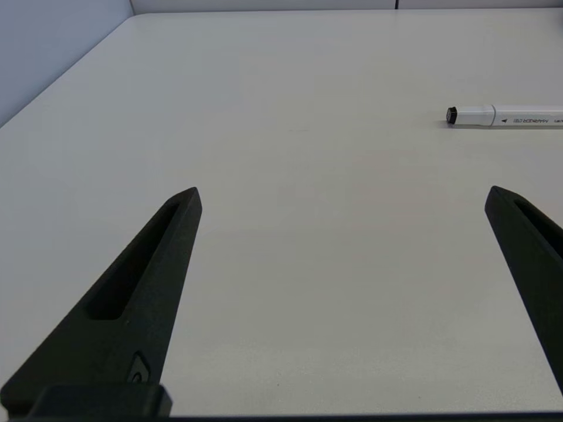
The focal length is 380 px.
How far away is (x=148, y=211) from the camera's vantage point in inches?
10.64

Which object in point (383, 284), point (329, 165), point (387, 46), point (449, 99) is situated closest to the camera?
point (383, 284)

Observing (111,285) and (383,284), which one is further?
(383,284)

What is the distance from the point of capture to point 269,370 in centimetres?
17.8

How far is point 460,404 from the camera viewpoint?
15.5 centimetres

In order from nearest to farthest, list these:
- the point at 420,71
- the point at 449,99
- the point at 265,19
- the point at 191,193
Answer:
the point at 191,193 → the point at 449,99 → the point at 420,71 → the point at 265,19

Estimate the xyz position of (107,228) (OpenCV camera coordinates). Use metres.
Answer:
(-0.114, 0.012, 0.262)

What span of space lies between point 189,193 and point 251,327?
103 millimetres

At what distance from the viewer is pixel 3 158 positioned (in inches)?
13.24

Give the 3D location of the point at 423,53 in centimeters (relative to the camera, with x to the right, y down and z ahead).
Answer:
(17.1, -19.0, 44.1)

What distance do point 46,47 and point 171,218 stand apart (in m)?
0.44

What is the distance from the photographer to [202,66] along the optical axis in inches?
17.90

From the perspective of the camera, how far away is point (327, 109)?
35.5cm

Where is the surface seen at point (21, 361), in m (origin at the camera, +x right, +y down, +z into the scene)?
(-0.126, 0.074, 0.195)

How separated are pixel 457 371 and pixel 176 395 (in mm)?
129

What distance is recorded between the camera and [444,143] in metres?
0.30

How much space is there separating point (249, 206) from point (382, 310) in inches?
4.59

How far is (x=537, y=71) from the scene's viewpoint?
383mm

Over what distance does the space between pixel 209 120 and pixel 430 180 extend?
0.678 feet

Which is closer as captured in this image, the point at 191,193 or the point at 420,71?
the point at 191,193

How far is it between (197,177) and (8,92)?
23.7cm

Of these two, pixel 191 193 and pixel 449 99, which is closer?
pixel 191 193

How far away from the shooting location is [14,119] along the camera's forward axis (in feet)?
1.28
